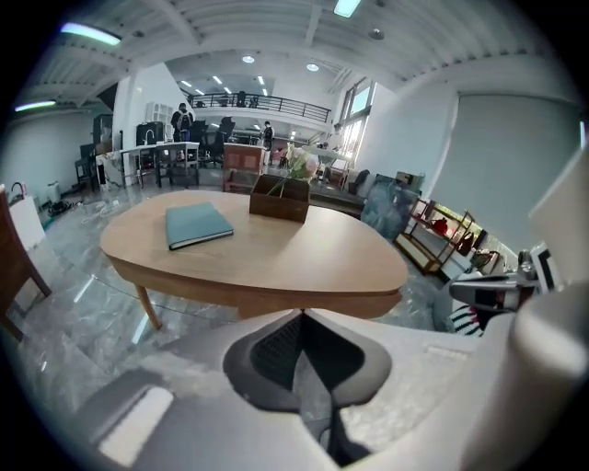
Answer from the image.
1. Any wooden panel in view?
Yes.
